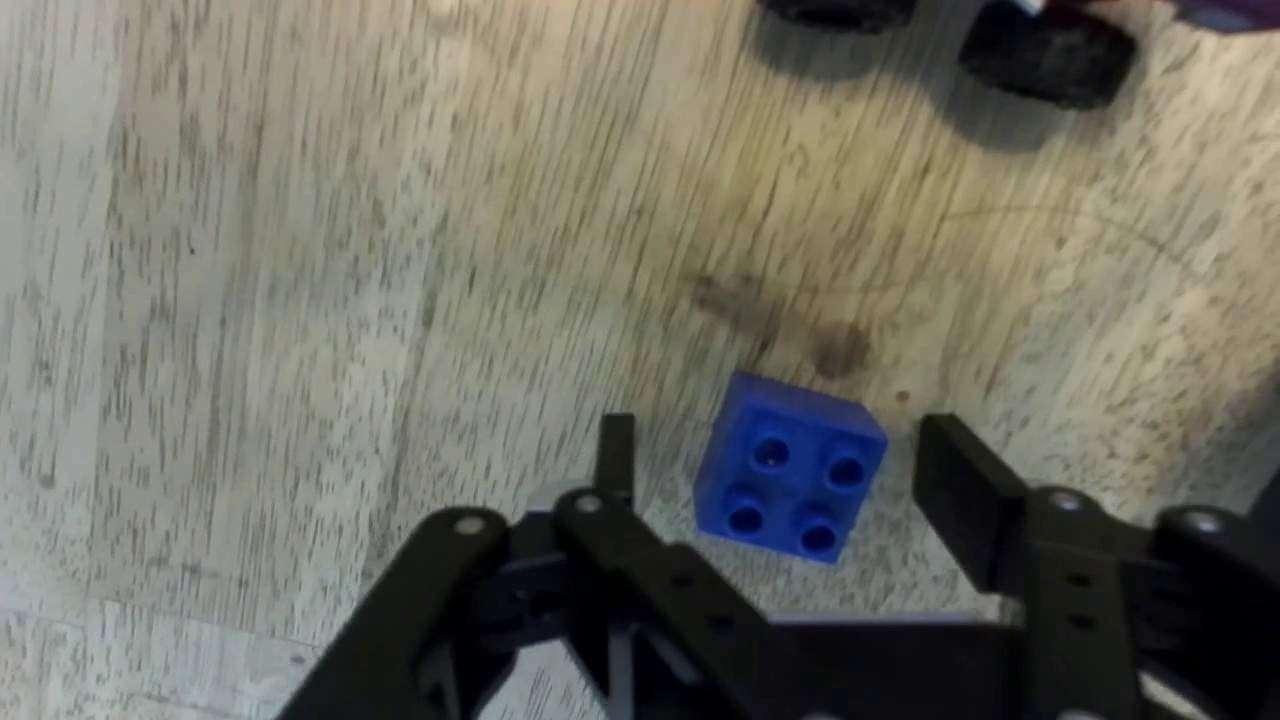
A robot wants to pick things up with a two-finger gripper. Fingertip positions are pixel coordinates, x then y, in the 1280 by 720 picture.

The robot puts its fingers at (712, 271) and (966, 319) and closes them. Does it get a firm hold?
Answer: No

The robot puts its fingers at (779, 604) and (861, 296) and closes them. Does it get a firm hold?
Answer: Yes

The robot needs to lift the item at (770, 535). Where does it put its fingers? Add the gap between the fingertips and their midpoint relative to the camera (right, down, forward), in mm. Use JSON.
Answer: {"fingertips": [[661, 424], [891, 485]], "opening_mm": 55, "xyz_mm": [30, 20, 165]}

